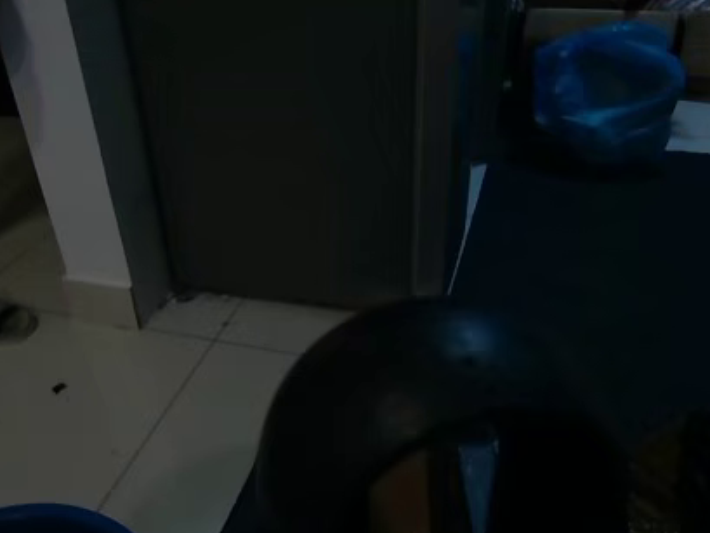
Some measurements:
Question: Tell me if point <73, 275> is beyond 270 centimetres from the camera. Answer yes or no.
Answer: no

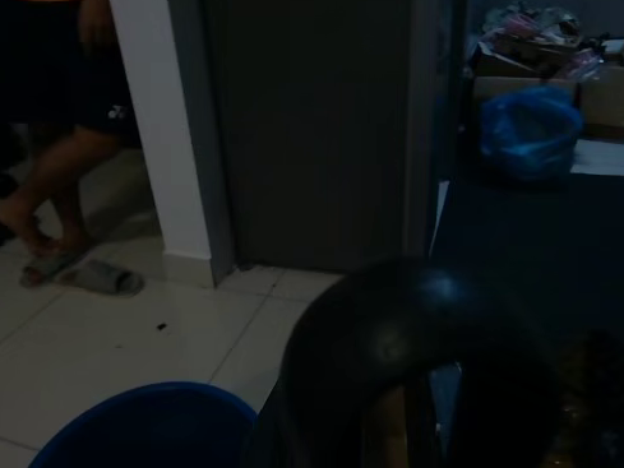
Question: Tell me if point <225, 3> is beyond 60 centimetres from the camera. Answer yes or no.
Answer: yes

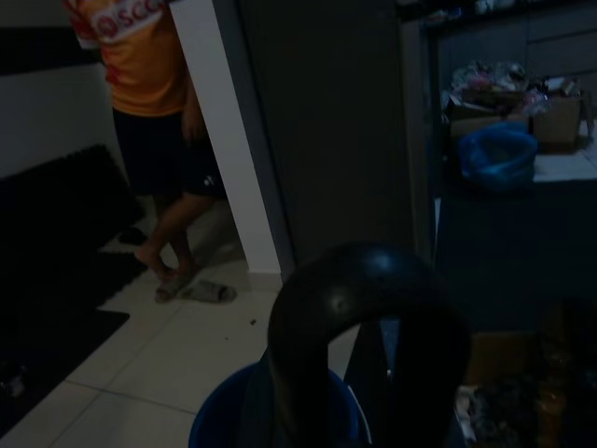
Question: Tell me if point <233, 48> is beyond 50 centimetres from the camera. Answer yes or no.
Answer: yes

